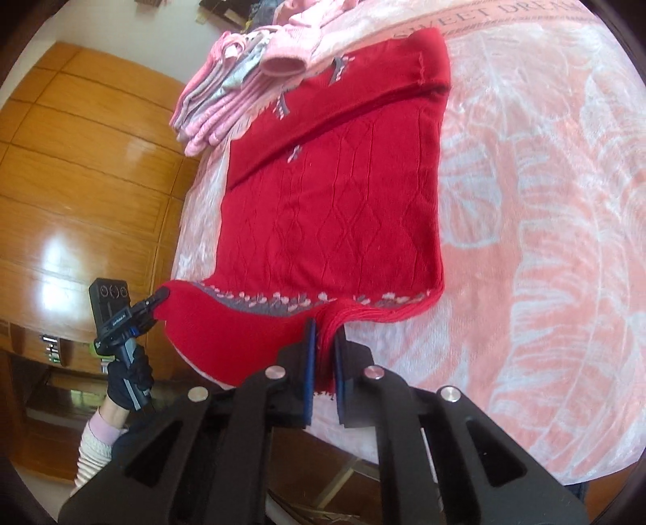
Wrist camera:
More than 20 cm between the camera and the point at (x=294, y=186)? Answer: Yes
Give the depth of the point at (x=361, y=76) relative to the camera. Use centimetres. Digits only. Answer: 28.5
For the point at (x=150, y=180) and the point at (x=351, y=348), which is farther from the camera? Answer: point at (x=150, y=180)
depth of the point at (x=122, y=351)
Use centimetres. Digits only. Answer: 26.5
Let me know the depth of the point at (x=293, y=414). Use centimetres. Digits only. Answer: 6.8
